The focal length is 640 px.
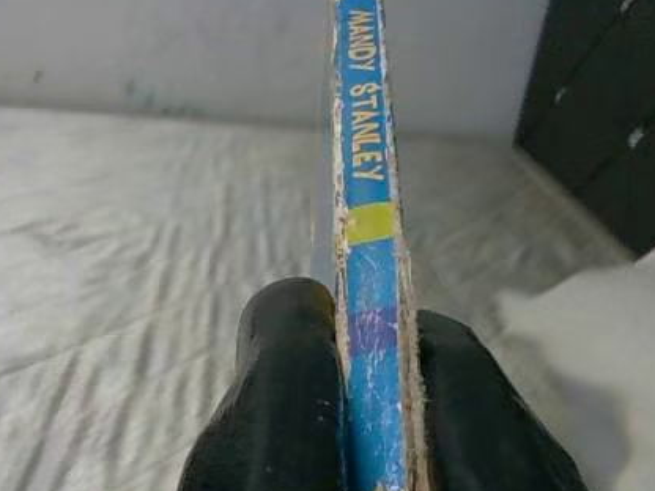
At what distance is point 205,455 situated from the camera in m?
0.064

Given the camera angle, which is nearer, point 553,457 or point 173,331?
point 553,457

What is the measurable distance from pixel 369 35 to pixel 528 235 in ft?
3.309

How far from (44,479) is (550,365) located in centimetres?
49.8

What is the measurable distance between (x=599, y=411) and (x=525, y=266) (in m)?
0.420

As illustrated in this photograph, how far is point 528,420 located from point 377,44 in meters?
0.075

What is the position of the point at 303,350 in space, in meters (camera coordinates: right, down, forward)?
(-0.003, 0.012, 0.073)

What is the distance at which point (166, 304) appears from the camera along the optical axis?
778 mm

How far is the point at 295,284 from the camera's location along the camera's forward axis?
0.092 metres

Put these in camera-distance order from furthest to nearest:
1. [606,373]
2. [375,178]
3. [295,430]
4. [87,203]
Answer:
[87,203]
[606,373]
[375,178]
[295,430]

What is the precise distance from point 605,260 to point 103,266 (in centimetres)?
75.4

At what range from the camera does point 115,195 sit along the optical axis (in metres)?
1.025

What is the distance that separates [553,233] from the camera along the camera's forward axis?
1.088 meters

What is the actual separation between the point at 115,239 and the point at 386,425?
2.908 feet

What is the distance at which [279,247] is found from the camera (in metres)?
0.937

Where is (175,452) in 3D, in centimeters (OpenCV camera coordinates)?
(-14.1, 19.1, 57.4)

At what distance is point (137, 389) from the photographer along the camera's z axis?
2.100 feet

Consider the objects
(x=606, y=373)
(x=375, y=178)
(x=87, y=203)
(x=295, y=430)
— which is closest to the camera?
(x=295, y=430)

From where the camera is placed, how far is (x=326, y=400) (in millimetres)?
66

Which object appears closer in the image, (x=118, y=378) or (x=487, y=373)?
(x=487, y=373)

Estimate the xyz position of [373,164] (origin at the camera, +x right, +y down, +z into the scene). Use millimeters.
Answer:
(7, -12, 97)

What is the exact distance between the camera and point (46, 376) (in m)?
0.640

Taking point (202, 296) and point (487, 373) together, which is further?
point (202, 296)
